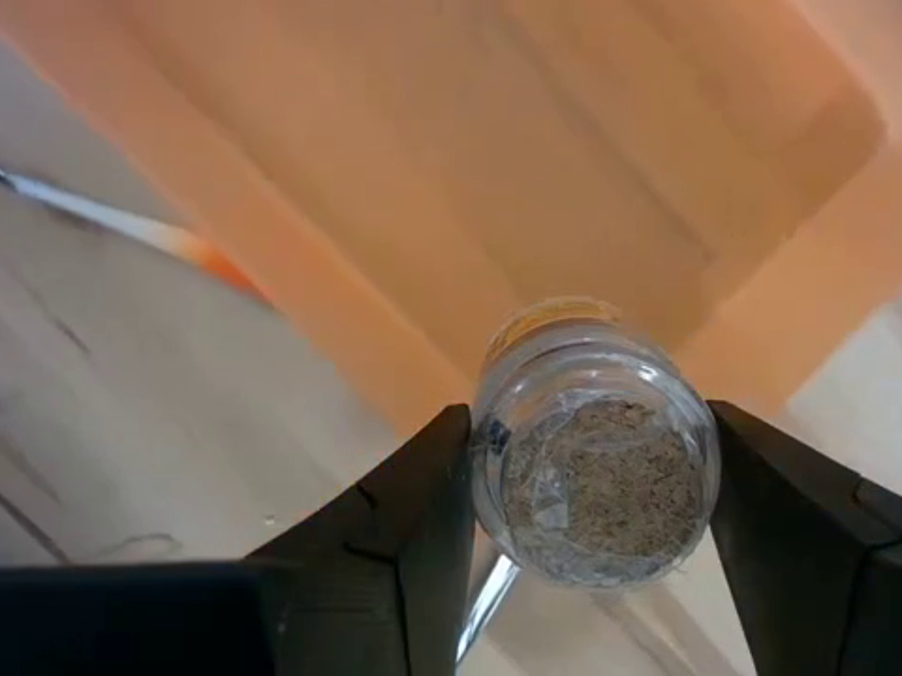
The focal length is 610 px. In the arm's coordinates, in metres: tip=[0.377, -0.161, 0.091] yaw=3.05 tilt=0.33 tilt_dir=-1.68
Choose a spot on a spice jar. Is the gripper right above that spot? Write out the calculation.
Spice jar: at (598, 468)
Spot straight below the gripper: (601, 435)
Gap right in the image ≈ -0.002 m
Gap up in the image ≈ -0.001 m
Image right, in the arm's axes = (cos(yaw), sin(yaw)) = (cos(3.05), sin(3.05)) = (-0.996, 0.091)
Image up, in the arm's axes = (-sin(yaw), cos(yaw)) = (-0.091, -0.996)
Move = gap right × image right + gap up × image up = -0.002 × (-0.996, 0.091) + (-0.001) × (-0.091, -0.996) = (0.002, 0.001) m
New position = tip + move = (0.377, -0.161) + (0.002, 0.001) = (0.379, -0.160) m
Distance to move = √(0.002² + 0.001²) = 0.002 m
Lined up (within 0.02 m)? 0.002 < 0.02, so yes
